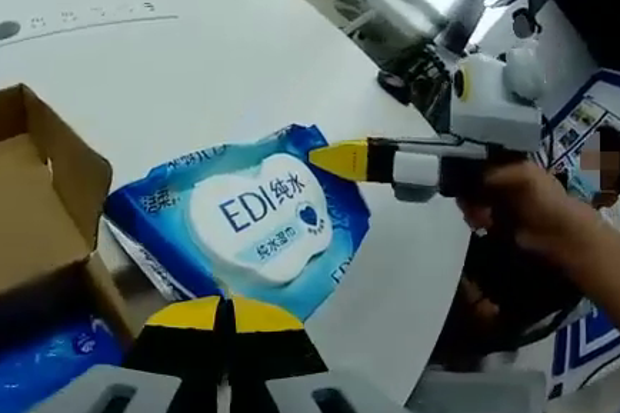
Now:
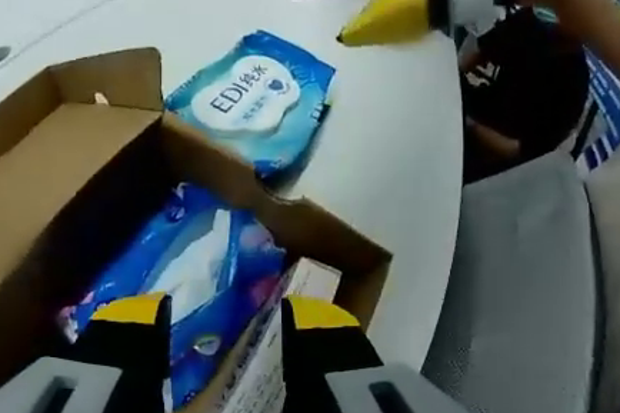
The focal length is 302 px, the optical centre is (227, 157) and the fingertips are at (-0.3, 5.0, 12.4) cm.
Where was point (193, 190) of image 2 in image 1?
[106, 335]
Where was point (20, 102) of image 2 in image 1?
out of view
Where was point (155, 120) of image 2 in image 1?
[78, 261]
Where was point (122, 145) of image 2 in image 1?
[39, 270]
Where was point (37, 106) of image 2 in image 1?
out of view
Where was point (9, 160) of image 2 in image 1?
out of view
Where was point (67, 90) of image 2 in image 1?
[32, 123]
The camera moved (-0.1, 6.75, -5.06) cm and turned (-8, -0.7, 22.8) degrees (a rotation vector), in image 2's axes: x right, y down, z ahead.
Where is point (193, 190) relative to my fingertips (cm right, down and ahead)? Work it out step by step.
In image 1: (106, 335)
Lens distortion: too large to triangulate
Depth ~ 18.9 cm
Right of the camera = (x - centre x) * depth / focal length = (193 - 227) * 18.9 / 302 = -2.1 cm
Down from the camera = (y - centre y) * depth / focal length = (190 - 157) * 18.9 / 302 = 2.1 cm
Offset = (right, down, depth) - fingertips = (-2.1, 2.1, 18.9) - (-0.3, 5.0, 12.4) = (-1.8, -2.9, 6.5) cm
Is that point where the fingertips would close? no
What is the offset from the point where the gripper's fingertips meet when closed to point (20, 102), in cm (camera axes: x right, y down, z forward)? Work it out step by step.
In image 1: out of view, so can't triangulate
Depth ~ 22.1 cm
Right of the camera ~ -18.5 cm
Down from the camera ~ -5.0 cm
Offset = (right, down, depth) - fingertips = (-18.5, -5.0, 22.1) - (-0.3, 5.0, 12.4) = (-18.2, -10.0, 9.7) cm
Is that point where the fingertips would close? no
